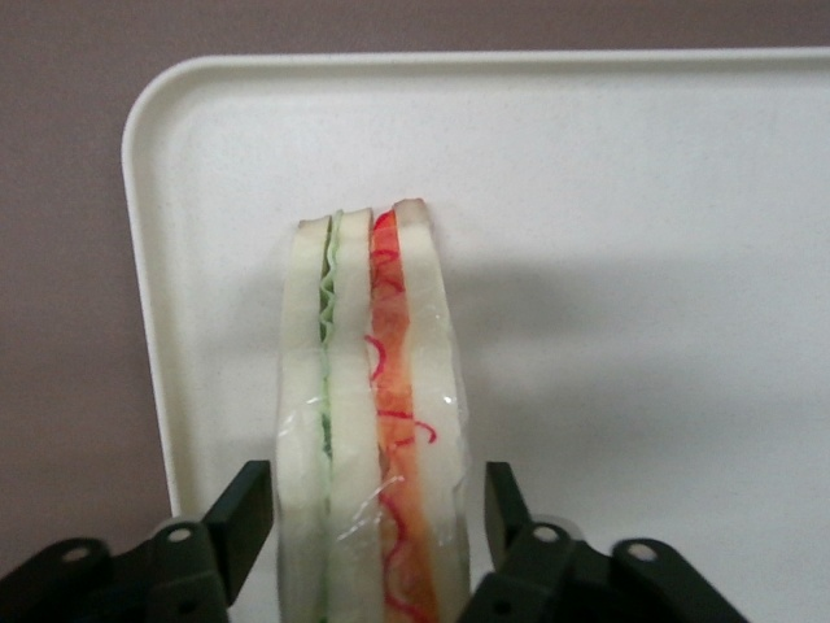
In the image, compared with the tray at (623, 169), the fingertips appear lower.
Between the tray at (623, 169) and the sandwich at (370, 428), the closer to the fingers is the sandwich.
